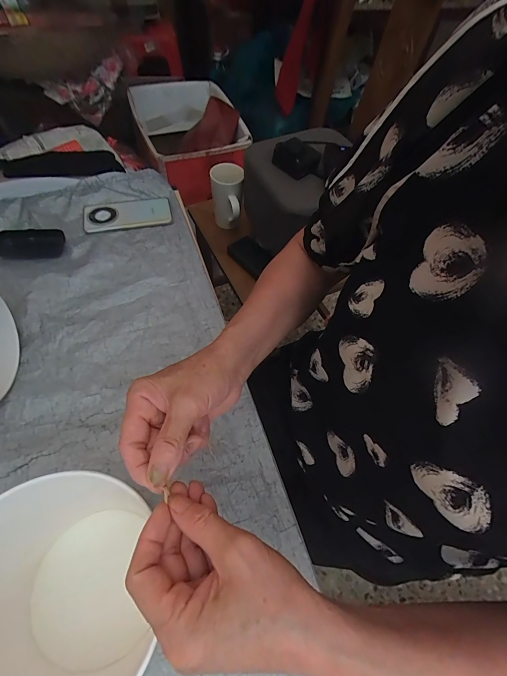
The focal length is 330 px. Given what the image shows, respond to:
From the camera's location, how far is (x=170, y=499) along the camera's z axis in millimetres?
244

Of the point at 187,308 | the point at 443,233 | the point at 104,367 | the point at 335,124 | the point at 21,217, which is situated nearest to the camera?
the point at 443,233

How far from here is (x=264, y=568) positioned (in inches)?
7.84

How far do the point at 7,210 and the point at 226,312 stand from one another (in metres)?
0.788

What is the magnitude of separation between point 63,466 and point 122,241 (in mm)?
385

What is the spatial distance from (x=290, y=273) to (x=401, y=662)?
1.088ft

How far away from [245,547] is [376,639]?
0.093 meters

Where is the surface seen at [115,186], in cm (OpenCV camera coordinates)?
(-28.4, -31.3, 67.1)

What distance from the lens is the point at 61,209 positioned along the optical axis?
620 millimetres

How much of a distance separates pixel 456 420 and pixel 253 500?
258mm

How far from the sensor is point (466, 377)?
0.674ft

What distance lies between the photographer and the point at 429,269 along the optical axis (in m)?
0.231

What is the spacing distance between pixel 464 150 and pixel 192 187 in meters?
1.264

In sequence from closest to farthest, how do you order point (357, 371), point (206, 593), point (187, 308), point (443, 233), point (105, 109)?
point (206, 593) < point (443, 233) < point (357, 371) < point (187, 308) < point (105, 109)

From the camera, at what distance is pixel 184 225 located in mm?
636

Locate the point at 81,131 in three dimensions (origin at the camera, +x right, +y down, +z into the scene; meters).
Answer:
(-0.519, -0.625, 0.981)

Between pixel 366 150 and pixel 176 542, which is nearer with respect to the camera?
pixel 176 542

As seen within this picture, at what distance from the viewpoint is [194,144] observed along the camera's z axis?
4.494ft

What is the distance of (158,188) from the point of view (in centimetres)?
67.4

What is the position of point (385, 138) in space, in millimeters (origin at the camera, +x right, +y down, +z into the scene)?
(113, -171, 278)

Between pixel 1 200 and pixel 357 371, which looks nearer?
pixel 357 371

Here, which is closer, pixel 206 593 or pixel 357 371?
pixel 206 593

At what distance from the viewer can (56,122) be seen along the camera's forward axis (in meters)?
1.015
